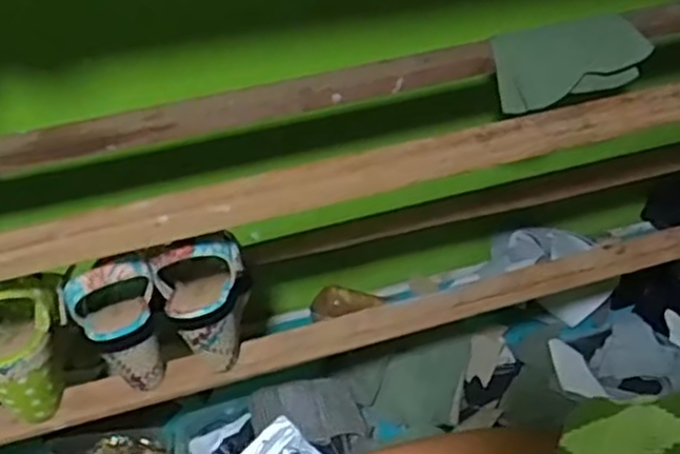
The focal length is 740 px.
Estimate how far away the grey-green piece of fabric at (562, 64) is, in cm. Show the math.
Edges: (496, 79), (653, 45)
Real span ~ 17.7 cm
Span in the image = sqrt((653 - 496)**2 + (79 - 45)**2) = 161 px
Depth = focal length * real span / span in the image = 740 * 17.7 / 161 = 81.4 cm
